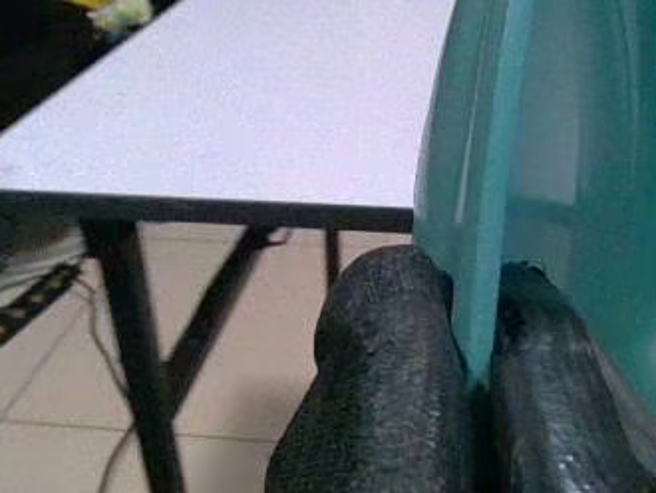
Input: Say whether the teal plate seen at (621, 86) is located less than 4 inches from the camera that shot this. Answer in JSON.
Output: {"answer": false}
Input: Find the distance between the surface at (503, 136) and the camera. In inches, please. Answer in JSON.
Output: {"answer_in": 2.9}
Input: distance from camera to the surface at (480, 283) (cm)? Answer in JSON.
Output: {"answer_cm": 7.5}
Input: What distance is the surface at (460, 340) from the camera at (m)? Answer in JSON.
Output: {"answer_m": 0.075}
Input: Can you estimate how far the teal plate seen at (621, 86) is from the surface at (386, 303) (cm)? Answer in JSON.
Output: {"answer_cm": 12.8}
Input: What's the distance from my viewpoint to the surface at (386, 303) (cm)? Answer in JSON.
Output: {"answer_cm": 7.6}
